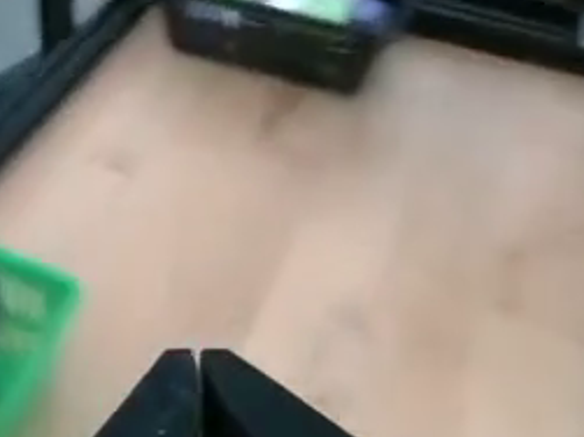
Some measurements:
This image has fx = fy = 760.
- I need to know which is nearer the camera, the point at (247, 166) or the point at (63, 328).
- the point at (63, 328)
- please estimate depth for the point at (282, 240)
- 38.0cm
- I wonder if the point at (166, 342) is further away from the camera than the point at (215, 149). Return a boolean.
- false
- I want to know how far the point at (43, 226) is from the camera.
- 35.8cm
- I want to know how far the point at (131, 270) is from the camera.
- 34.9cm
